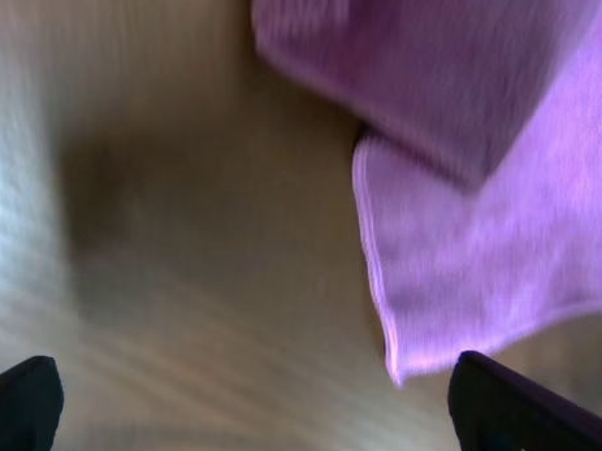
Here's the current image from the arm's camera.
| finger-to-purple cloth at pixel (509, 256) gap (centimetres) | 16 |
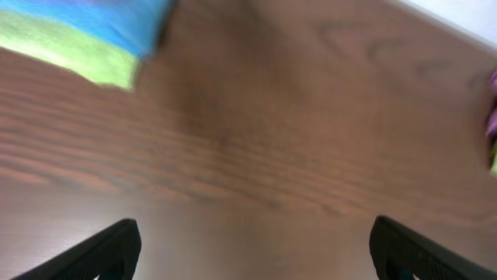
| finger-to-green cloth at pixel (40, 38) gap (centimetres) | 24 |
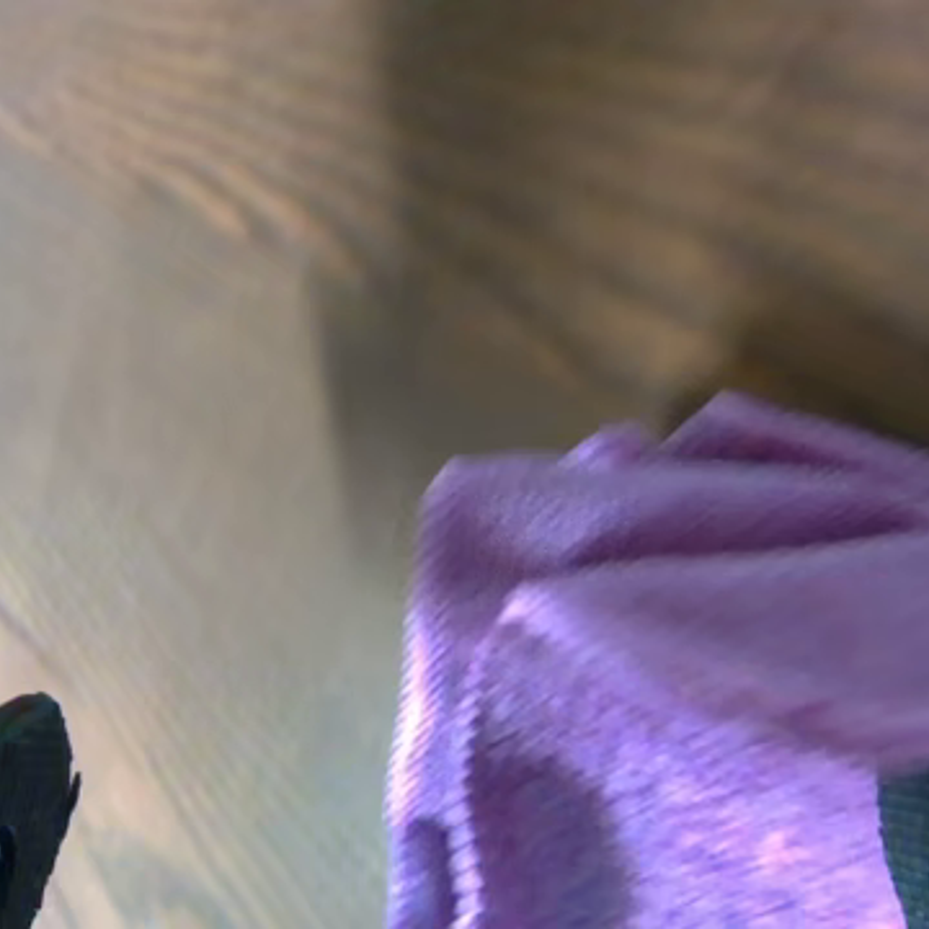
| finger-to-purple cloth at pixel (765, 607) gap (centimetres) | 5 |
